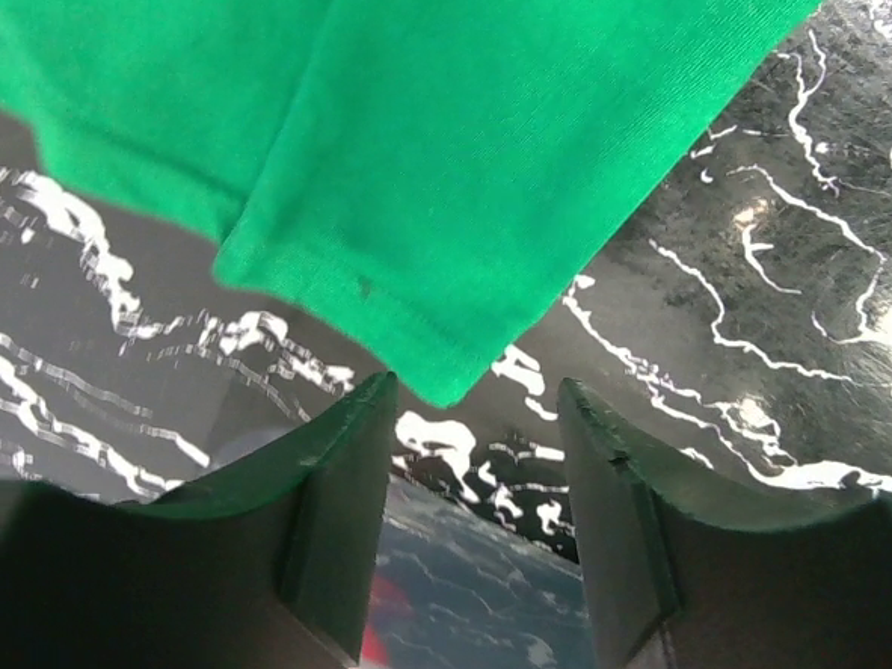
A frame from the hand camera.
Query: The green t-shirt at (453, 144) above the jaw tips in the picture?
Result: yes
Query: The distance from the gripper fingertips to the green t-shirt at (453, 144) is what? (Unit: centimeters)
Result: 6.5 cm
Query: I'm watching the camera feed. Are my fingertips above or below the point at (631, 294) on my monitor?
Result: below
